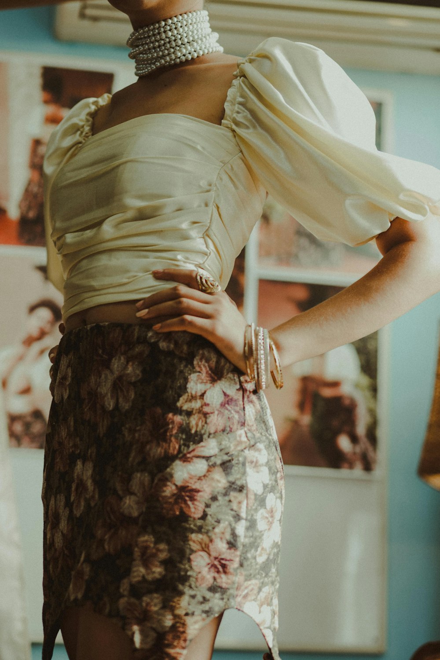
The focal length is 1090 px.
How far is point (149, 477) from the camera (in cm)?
116.7
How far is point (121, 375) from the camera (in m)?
1.204
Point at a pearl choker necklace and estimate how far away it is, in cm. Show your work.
Location: (172, 42)
Edge pixels: (129, 55), (216, 32)
Size in pixels = √((216 - 129)² + (55 - 32)²) = 90 px
True size ≈ 11.5 cm
Distance = focal length · true size / size in pixels = 1090 · 11.5 / 90 = 139.3 cm
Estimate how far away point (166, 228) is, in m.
1.236
